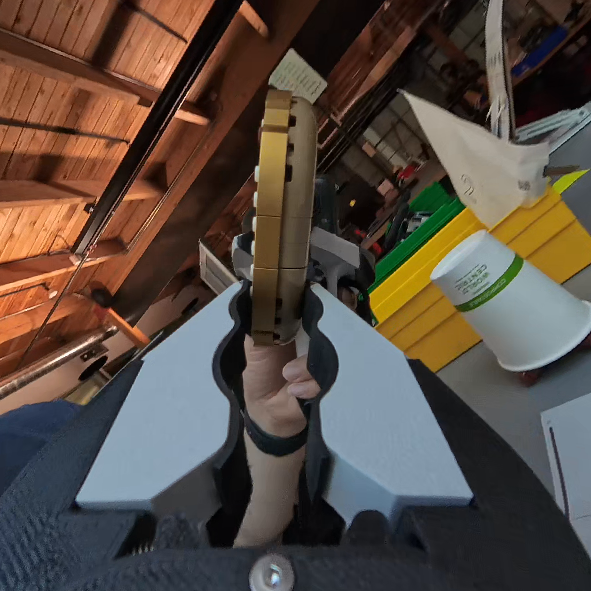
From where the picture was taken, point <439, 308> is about 466 millimeters away.
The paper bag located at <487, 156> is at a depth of 425 millimeters.
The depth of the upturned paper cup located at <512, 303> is 322 millimeters.
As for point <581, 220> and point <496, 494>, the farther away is point <581, 220>.
